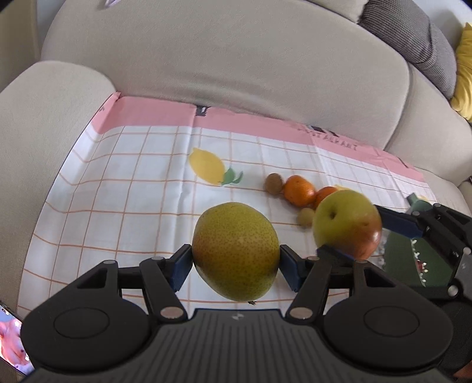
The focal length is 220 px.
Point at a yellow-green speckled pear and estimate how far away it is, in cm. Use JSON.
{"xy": [235, 244], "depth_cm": 12.1}
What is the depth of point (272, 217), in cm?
28.8
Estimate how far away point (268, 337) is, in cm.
4.9
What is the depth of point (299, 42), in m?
0.374
